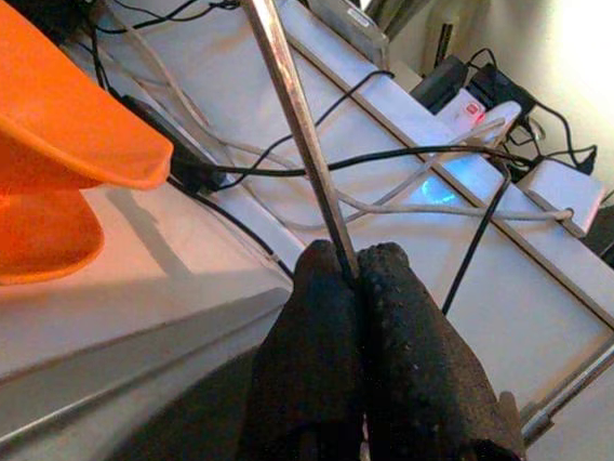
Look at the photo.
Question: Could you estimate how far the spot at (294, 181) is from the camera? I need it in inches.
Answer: About 20.1in

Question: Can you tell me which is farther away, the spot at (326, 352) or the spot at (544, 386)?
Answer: The spot at (544, 386)

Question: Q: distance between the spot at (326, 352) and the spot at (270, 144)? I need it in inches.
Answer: About 18.5in

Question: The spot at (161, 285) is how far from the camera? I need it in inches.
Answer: About 10.8in

